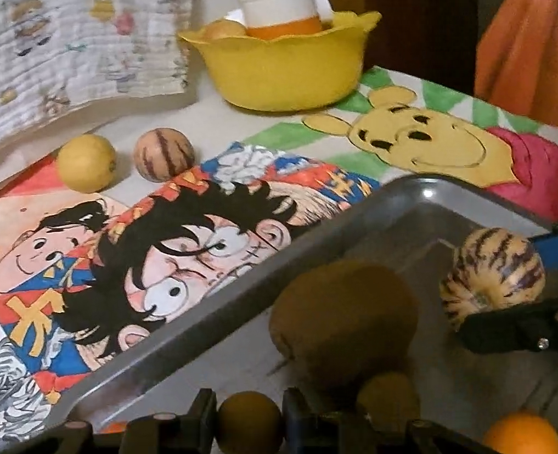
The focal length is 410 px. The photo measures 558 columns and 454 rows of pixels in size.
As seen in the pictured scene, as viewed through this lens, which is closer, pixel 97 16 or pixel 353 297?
pixel 353 297

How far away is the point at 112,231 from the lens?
29.5 centimetres

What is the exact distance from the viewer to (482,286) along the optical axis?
151 millimetres

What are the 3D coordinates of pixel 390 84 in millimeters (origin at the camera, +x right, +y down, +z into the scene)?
(139, -182, 475)

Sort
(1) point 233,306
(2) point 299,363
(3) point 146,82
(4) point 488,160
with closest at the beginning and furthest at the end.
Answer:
1. (2) point 299,363
2. (1) point 233,306
3. (4) point 488,160
4. (3) point 146,82

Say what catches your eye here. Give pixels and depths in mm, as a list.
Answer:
- large brown fruit (344, 320): 153 mm
- orange (522, 441): 108 mm
- lemon (86, 161): 328 mm
- yellow bowl (289, 68): 379 mm
- small brown round fruit (249, 426): 126 mm
- metal tray (421, 205): 269 mm

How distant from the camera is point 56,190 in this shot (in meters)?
0.36

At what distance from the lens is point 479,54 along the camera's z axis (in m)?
0.59

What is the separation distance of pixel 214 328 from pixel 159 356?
32 millimetres

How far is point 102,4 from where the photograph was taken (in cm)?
34.0

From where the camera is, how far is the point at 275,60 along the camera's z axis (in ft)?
1.22

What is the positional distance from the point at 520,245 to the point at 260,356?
0.13 m

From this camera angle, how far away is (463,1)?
552mm

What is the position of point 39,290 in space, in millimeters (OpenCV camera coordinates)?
(-169, 39, 249)

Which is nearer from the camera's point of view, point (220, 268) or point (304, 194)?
point (220, 268)

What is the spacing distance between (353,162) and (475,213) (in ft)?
0.39

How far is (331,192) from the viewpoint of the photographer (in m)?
0.30

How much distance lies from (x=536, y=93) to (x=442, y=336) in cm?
58.0
